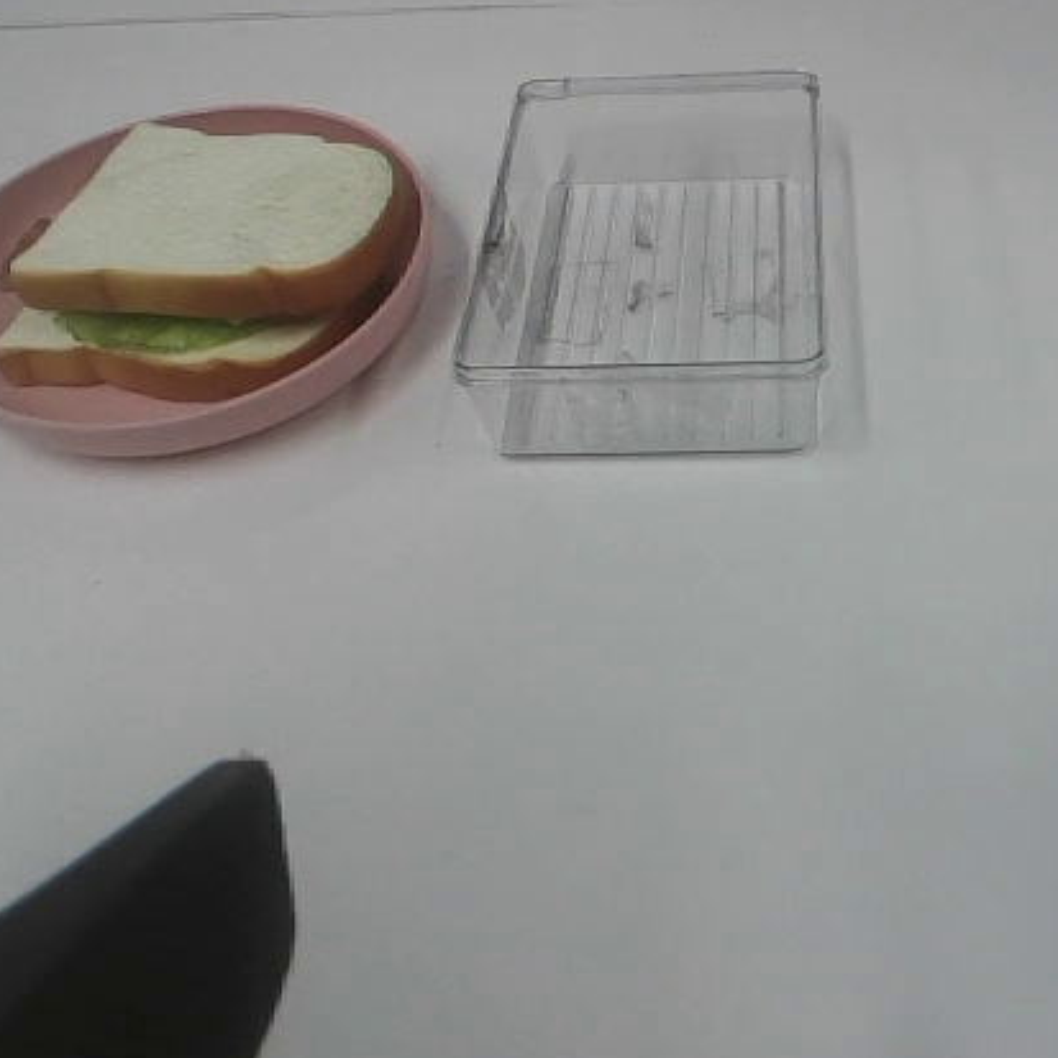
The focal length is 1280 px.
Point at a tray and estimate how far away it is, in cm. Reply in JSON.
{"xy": [649, 265], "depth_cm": 55.3}
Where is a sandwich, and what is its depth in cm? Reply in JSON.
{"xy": [203, 247], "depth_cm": 48.8}
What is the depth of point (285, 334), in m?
0.50
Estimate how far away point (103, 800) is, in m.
0.40
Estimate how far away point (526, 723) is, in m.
0.41
